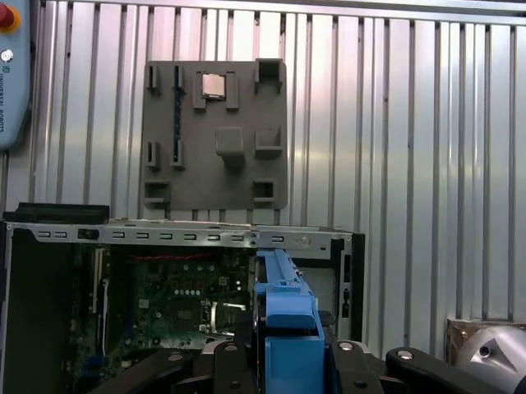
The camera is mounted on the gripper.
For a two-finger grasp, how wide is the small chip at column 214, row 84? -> 3.2 centimeters.
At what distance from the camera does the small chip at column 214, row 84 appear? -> 46.7 centimeters.
